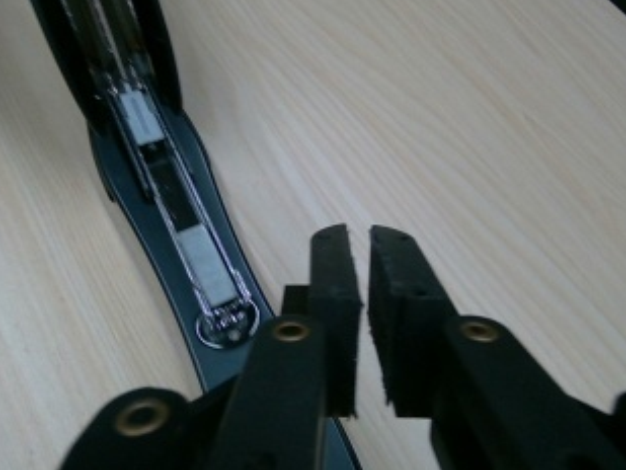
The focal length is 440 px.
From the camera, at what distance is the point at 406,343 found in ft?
0.250

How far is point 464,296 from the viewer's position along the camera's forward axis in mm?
234

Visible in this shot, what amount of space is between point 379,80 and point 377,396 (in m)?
0.197

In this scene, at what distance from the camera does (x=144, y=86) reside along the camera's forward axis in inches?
8.02

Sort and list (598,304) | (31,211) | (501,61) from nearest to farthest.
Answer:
(31,211)
(598,304)
(501,61)

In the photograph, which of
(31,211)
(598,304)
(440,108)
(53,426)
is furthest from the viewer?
(440,108)

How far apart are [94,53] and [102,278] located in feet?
0.330

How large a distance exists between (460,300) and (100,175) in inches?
7.69

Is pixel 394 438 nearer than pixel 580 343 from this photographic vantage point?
Yes

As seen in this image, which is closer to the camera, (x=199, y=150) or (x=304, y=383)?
(x=304, y=383)

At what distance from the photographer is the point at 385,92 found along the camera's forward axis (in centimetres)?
28.6

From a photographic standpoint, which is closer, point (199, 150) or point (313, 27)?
point (199, 150)

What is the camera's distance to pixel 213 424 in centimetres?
6.5

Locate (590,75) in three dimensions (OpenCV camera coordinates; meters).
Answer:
(0.209, -0.120, 0.325)

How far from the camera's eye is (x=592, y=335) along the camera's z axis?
0.778 ft

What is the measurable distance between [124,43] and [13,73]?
0.325 feet

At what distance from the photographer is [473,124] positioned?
0.286 m

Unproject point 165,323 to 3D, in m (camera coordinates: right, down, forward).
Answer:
(-0.068, 0.041, 0.205)

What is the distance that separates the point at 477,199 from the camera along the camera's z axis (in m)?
0.262

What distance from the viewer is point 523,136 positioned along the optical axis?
0.948ft

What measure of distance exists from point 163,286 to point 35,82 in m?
0.147

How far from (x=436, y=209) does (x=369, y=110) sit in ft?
0.252

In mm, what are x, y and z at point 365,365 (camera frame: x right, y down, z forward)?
(26, 63, 211)
